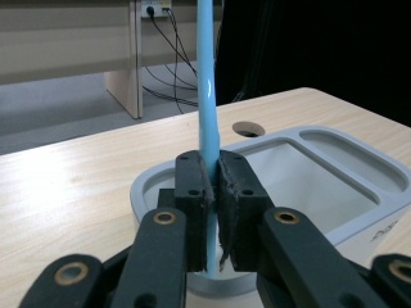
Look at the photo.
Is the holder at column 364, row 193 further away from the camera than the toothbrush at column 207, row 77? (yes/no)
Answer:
yes
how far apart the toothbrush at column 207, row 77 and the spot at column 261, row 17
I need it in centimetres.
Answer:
126.4
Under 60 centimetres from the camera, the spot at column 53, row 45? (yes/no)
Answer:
no
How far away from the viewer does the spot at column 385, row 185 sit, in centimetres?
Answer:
16.8
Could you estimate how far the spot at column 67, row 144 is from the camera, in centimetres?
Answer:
35.2
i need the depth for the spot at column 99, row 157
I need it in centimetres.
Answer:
33.7
